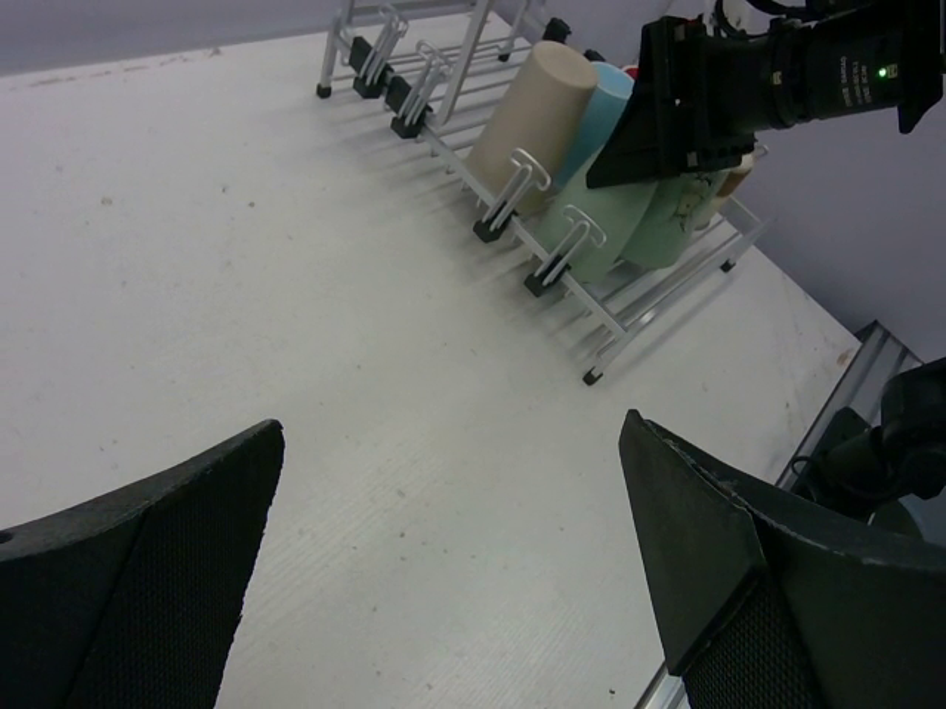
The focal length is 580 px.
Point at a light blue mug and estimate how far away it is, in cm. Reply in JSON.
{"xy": [609, 99], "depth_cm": 52.0}
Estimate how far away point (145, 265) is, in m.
0.435
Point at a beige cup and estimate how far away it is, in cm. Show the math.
Pixel: (537, 118)
Edges: (494, 193), (578, 55)
Apparent size = √((578 − 494)² + (193 − 55)²) = 162 px
Actual size ≈ 13.1 cm
Depth = focal length × actual size / apparent size = 580 × 13.1 / 162 = 46.9 cm
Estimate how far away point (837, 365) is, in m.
0.688
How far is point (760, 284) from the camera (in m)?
0.722
